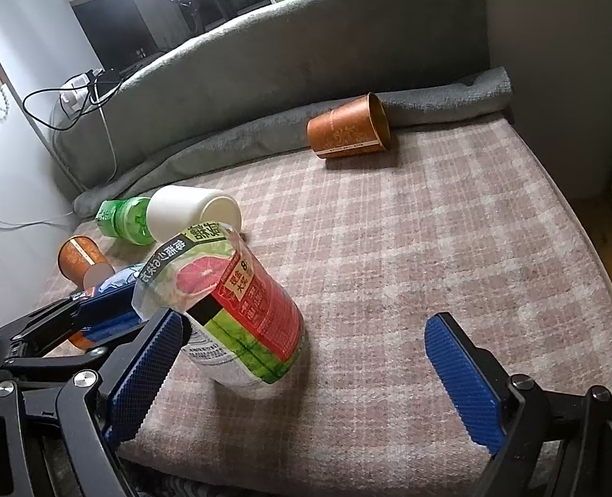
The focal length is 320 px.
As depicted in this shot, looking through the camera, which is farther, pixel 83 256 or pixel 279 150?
pixel 279 150

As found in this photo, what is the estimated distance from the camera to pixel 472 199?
0.26 meters

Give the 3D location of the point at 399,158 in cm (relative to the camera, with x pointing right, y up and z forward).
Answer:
(10.6, 9.9, 34.0)

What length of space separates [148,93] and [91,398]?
1.685 ft

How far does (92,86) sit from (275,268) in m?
0.50

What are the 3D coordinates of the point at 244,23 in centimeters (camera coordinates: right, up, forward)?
(-8.2, 29.7, 34.5)

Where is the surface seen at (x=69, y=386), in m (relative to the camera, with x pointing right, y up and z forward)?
(-0.063, -0.039, 0.063)

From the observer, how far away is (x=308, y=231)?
1.036ft

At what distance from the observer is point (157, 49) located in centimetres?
97.8

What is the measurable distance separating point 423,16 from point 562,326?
369 millimetres

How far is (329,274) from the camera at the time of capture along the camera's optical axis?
0.27 m

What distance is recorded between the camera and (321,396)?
0.651 feet

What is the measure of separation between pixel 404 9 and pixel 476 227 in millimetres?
280

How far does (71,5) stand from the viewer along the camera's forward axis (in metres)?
0.53

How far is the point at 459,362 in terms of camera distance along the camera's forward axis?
86 mm

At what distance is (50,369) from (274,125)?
0.40 m

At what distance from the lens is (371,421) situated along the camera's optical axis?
0.17 meters

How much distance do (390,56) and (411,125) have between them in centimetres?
9.7

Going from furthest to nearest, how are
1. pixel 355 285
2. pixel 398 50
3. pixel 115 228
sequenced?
pixel 115 228 > pixel 398 50 > pixel 355 285

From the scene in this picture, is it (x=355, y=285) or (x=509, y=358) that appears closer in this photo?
(x=509, y=358)

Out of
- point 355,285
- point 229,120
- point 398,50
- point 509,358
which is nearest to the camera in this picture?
point 509,358

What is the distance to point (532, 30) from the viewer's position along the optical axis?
0.888ft
